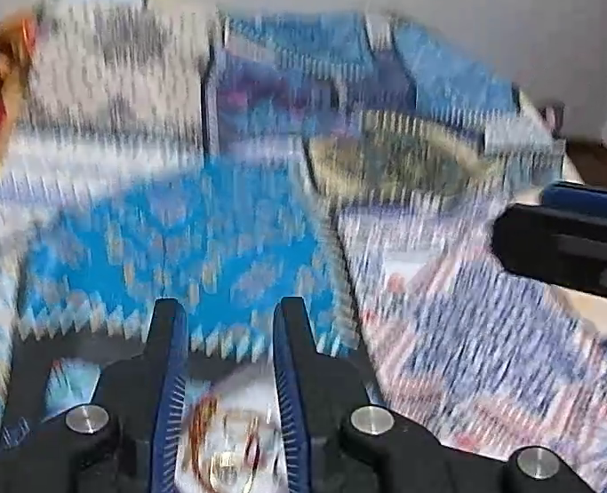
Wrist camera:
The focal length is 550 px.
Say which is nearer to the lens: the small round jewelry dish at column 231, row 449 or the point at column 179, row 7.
the small round jewelry dish at column 231, row 449
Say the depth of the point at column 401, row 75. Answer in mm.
833 mm
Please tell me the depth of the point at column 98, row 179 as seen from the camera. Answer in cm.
54.0 cm
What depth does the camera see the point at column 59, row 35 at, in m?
0.582 m
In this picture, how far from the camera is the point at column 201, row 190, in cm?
45.7 cm
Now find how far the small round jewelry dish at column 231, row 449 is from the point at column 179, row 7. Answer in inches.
26.4 in
